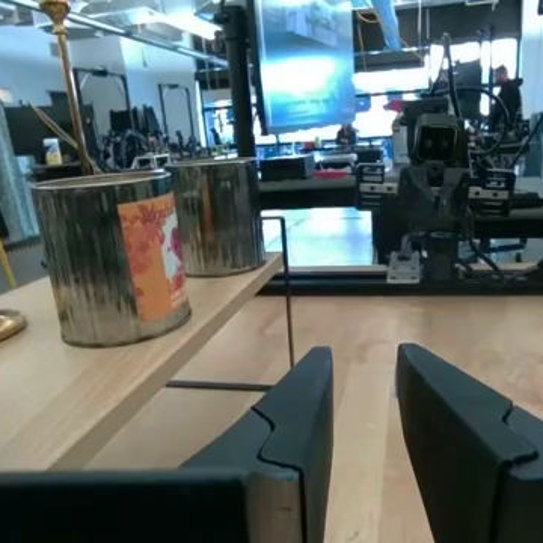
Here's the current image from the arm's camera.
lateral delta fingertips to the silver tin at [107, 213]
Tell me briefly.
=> It's 117 mm left.
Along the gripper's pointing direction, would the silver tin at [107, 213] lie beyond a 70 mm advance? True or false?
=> true
